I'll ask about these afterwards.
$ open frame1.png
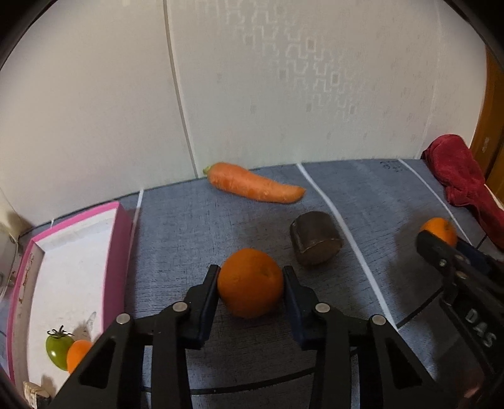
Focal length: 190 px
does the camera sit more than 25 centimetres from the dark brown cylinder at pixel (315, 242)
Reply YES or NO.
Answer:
NO
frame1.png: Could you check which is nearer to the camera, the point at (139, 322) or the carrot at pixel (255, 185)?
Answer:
point at (139, 322)
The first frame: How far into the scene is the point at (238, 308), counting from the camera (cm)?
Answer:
9.5
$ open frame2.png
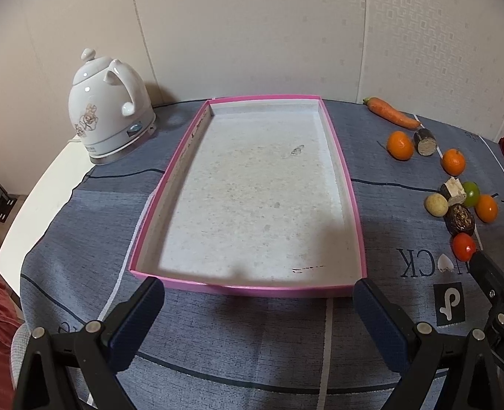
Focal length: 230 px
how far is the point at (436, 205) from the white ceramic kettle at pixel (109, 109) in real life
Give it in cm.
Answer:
45.4
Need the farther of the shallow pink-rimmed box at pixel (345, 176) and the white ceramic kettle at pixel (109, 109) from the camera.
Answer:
white ceramic kettle
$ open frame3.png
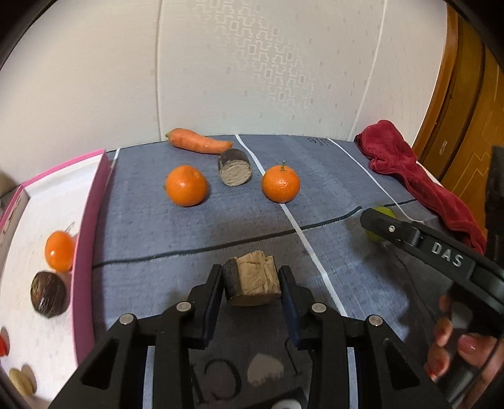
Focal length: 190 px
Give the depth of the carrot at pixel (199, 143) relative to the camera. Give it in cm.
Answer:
24.0
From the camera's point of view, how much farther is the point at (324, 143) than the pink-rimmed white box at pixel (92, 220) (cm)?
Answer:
20.3
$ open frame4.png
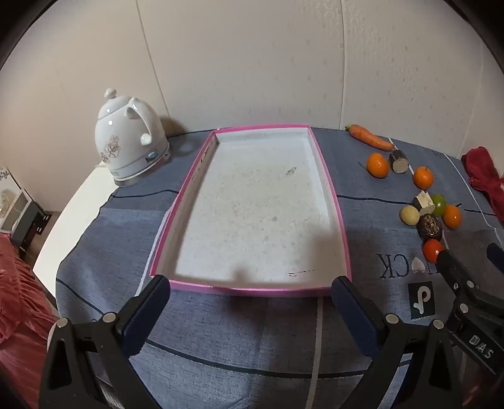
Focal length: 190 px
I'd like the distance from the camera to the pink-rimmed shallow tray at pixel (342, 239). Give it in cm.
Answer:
16.9
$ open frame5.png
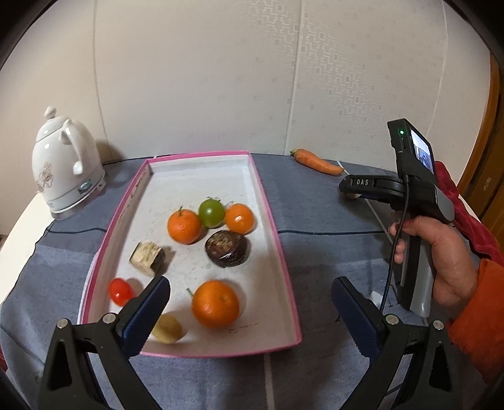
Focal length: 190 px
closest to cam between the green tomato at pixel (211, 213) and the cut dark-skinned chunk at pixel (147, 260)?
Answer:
cut dark-skinned chunk
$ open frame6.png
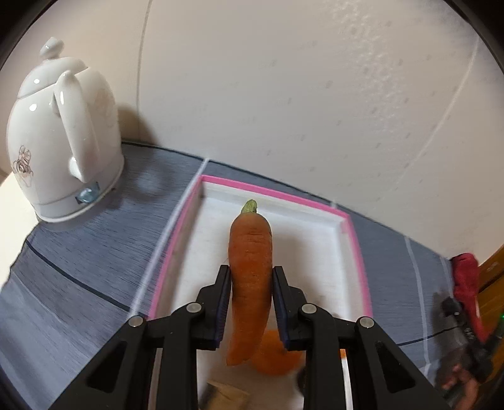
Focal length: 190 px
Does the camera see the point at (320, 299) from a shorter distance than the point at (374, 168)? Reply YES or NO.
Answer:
YES
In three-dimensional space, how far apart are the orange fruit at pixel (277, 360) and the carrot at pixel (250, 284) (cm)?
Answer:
6.9
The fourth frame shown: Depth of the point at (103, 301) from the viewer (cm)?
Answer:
17.7
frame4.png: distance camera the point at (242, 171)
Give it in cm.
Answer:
29.8
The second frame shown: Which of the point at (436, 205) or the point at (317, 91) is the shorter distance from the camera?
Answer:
point at (436, 205)
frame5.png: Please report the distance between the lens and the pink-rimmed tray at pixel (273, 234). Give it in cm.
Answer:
19.7
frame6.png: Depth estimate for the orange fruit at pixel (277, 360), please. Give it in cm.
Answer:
11.3
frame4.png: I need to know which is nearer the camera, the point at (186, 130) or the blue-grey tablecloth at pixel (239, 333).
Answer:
blue-grey tablecloth at pixel (239, 333)
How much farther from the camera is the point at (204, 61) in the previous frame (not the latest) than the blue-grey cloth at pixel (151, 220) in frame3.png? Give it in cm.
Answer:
8.1
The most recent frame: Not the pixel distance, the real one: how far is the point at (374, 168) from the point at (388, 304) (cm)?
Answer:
19.0
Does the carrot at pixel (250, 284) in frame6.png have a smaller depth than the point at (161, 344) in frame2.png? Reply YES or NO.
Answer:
YES
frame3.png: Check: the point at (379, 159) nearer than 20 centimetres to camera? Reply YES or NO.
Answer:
NO
